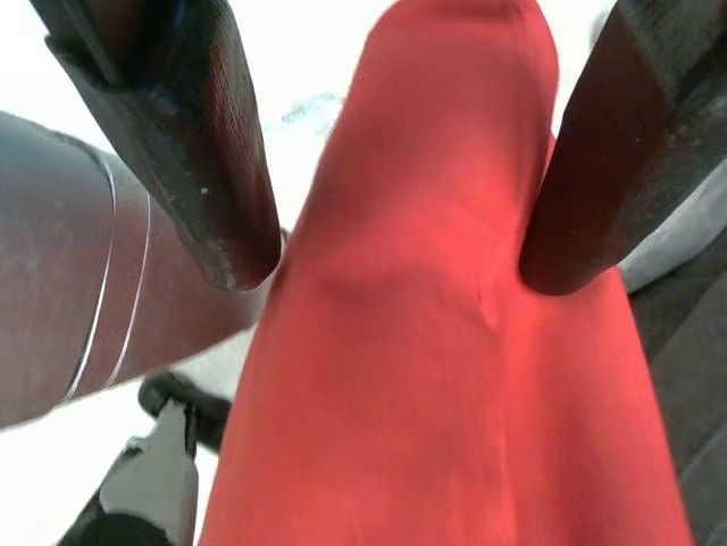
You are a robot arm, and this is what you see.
**Point (142, 263) is how far from the camera?**
138 millimeters.

**What's the spatial distance between point (574, 127) and point (66, 237)?**
119 millimeters.

**Work out how far point (609, 422) is from the camera's viewpoint.**
86 millimeters.

**Give an estimate of the distance between point (486, 176) and point (399, 451).**
52 millimeters.

**How far away from the viewer does point (486, 176) sit?**
85 millimeters.

**which is deeper point (574, 127) or point (66, 237)**
Point (66, 237).

